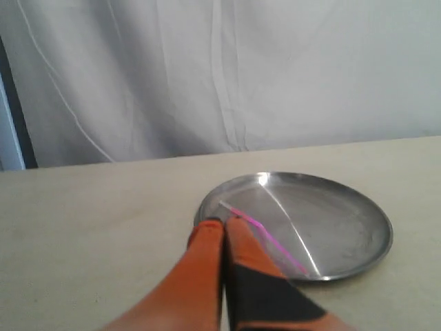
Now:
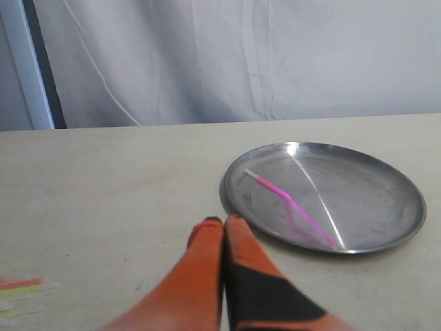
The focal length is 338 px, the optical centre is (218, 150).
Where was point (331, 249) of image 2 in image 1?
[305, 277]
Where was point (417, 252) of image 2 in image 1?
[387, 275]
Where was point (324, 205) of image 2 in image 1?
[298, 234]
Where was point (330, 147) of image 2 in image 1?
[300, 175]
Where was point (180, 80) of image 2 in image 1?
[154, 116]
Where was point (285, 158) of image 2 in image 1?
[257, 189]
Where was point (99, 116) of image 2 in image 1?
[71, 154]
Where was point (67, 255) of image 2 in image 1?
[36, 300]
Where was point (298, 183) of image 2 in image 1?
[271, 212]
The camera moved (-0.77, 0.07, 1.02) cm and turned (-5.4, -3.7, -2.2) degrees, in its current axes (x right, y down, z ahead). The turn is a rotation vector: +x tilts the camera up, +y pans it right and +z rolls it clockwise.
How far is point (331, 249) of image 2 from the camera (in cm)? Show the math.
Match in image 1: (305, 277)
Lens distortion: small
With the camera's turn undone = (305, 277) rotated by (5.4, 3.7, 2.2) degrees = (321, 247)
Shift in x = 321 − 331 = -10 px
Pixels from centre = 321 − 218 = 103 px
Depth = (focal length × move right − pixels from centre × move ahead) ÷ shift = (338 × (-0.77) − 103 × 1.02) ÷ (-10) = (-260.26 − 105.06) ÷ (-10) = -365.32 ÷ (-10) = 36.5 cm
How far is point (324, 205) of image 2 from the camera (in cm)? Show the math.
Match in image 1: (298, 234)
Lens distortion: small
With the camera's turn undone = (298, 234) rotated by (5.4, 3.7, 2.2) degrees = (317, 205)
Shift in x = 317 − 324 = -7 px, too small to triangulate
Estimated depth ≈ 43.6 cm
